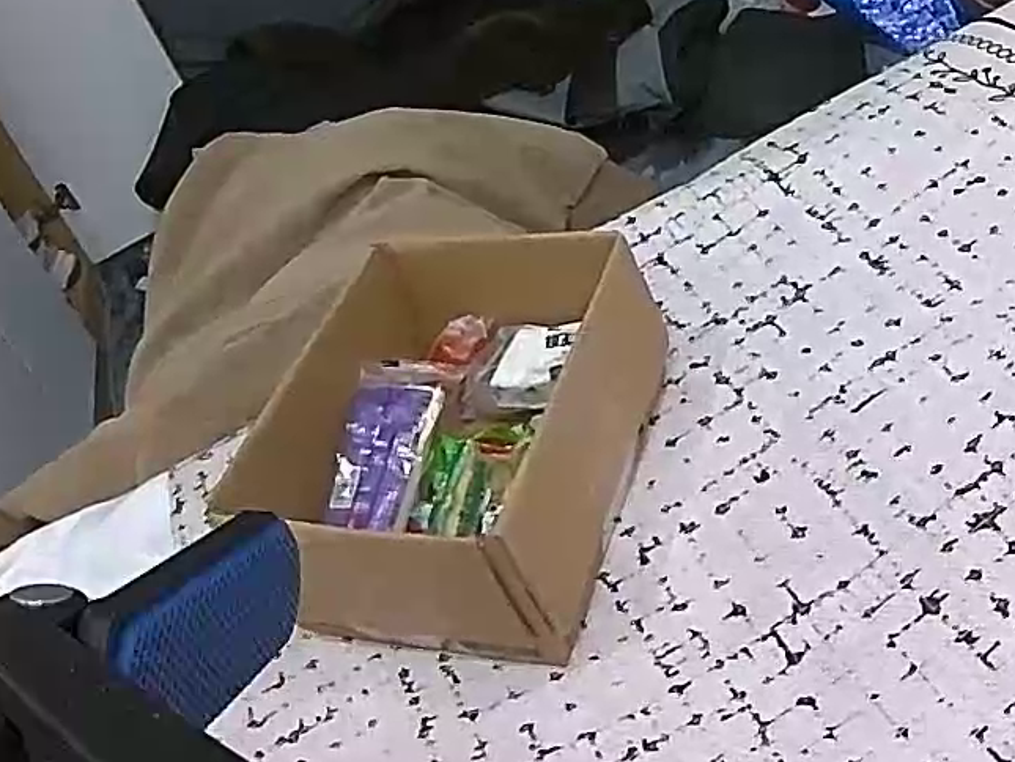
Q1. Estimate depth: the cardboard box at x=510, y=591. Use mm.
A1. About 459 mm.

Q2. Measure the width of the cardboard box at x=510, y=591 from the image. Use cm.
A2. About 17.7 cm.

